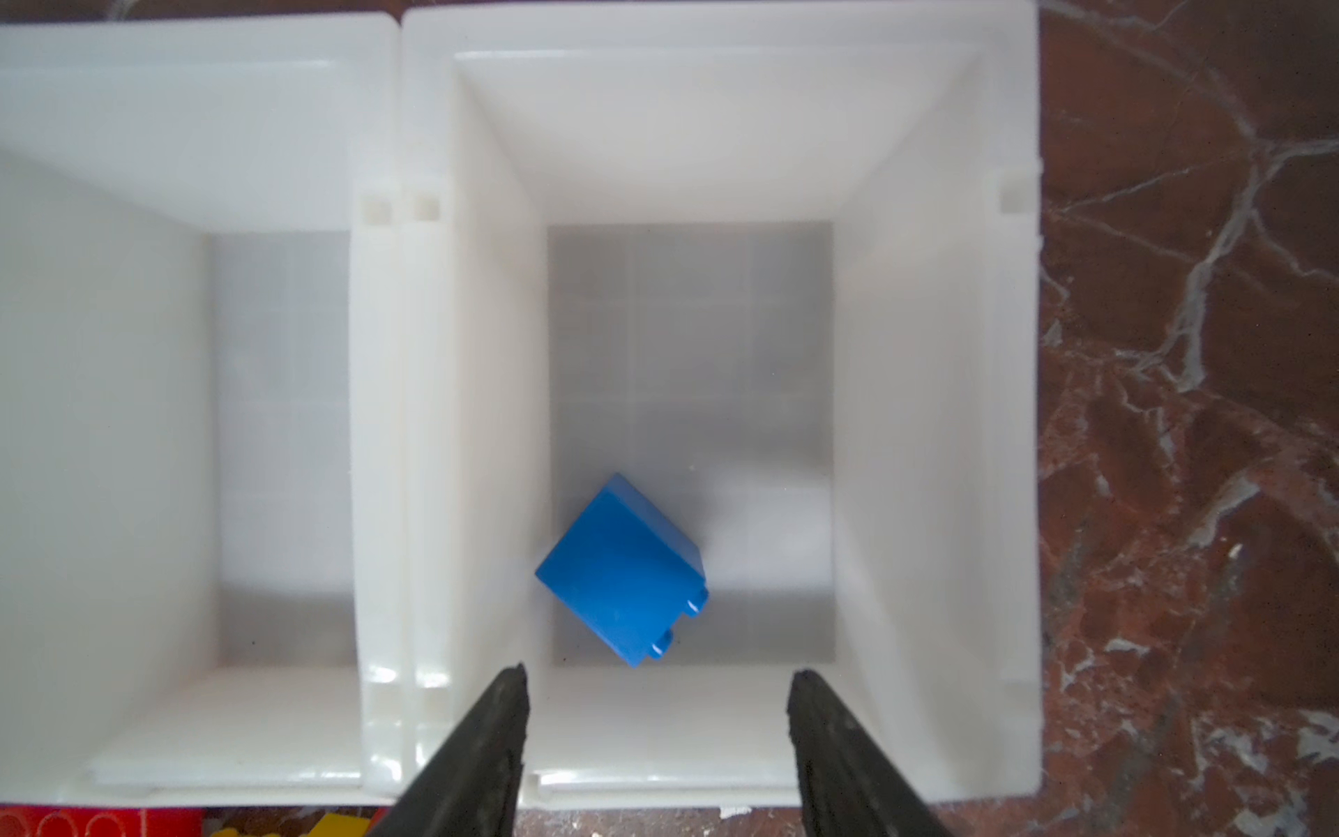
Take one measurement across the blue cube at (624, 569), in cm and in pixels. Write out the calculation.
Physical size ≈ 3.8 cm
Endpoints: (574, 522), (676, 618)
Size in pixels = sqrt((676 - 574)^2 + (618 - 522)^2) = 140 px
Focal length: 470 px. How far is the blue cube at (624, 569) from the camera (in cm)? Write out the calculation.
Distance = focal length * physical size / size in pixels = 470 * 3.8 / 140 = 12.8 cm
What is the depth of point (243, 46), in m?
0.09
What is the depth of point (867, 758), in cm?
6.8
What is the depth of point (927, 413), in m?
0.11
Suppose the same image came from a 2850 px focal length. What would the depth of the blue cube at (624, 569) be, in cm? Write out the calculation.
Distance = focal length * physical size / size in pixels = 2850 * 3.8 / 140 = 77.4 cm
